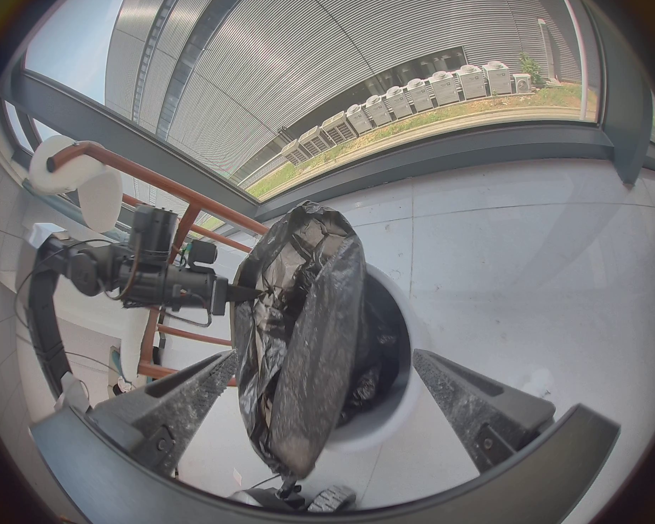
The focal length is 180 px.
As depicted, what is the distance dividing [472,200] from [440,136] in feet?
0.711

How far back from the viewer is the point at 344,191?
0.625m

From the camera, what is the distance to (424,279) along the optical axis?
376 mm

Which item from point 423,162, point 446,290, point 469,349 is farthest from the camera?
point 423,162

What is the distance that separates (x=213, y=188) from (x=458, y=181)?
95.9 centimetres

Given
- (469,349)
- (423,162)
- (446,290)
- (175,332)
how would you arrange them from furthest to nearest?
1. (175,332)
2. (423,162)
3. (446,290)
4. (469,349)

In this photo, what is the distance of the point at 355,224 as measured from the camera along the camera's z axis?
55.6 cm

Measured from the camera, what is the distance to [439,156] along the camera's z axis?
1.305 feet

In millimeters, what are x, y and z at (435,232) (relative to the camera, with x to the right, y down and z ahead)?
(254, -70, 394)

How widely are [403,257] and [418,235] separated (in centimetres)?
6.6

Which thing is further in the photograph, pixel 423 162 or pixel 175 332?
pixel 175 332

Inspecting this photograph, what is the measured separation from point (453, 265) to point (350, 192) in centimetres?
41.5

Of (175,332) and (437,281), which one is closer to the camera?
(437,281)

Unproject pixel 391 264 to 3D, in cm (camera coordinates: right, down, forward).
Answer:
(15.6, 0.5, 43.7)

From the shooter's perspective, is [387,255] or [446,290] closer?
[446,290]

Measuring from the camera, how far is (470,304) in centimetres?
29.9

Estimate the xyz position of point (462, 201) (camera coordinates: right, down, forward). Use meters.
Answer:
(0.324, -0.146, 0.372)

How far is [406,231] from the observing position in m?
0.443

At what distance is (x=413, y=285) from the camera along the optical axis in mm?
387

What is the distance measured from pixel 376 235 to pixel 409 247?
0.103m

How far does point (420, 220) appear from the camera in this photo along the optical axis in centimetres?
42.7

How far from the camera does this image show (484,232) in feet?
1.054

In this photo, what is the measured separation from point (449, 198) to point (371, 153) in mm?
297
